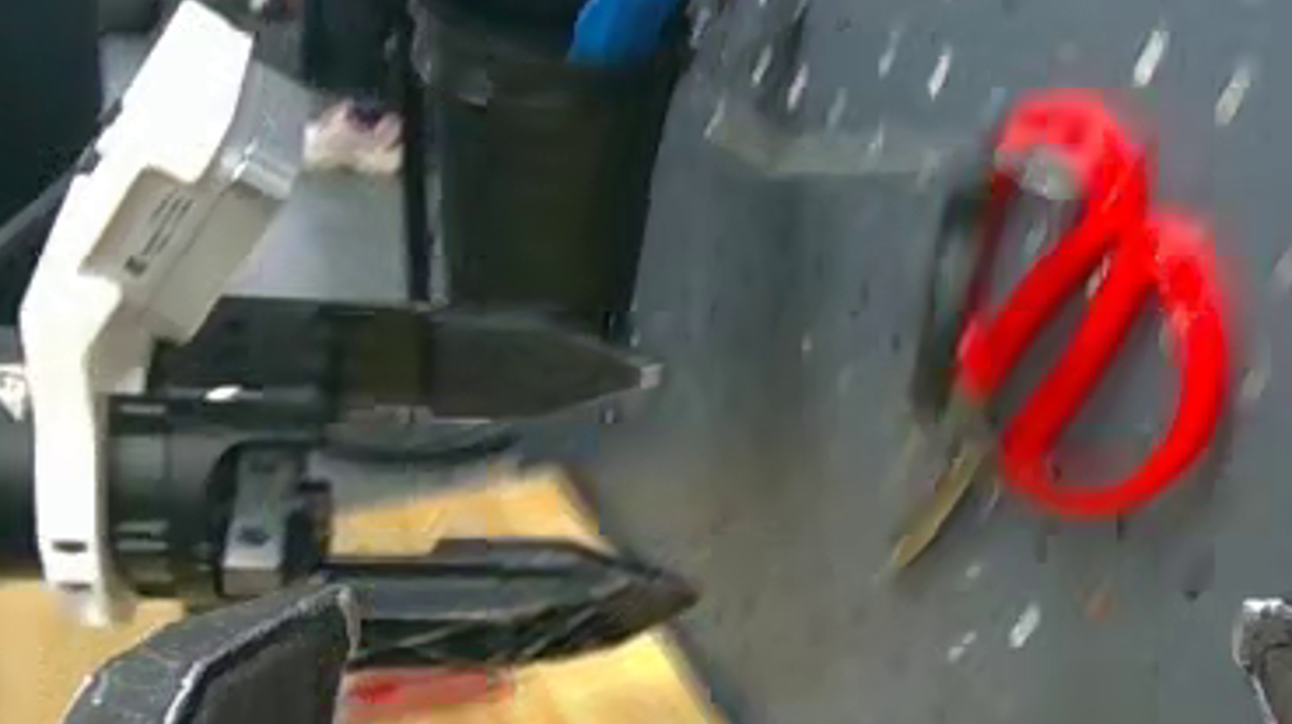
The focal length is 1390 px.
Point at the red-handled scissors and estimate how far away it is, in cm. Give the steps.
Location: (1125, 253)
Edge pixels: (1057, 512), (1103, 102)
Apparent size = sqrt((1103 - 1057)^2 + (512 - 102)^2) = 413 px
True size ≈ 9.5 cm
Distance = focal length * true size / apparent size = 1390 * 9.5 / 413 = 32.0 cm
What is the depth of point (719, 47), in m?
0.452
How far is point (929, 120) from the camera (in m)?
0.359
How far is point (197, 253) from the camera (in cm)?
26.2
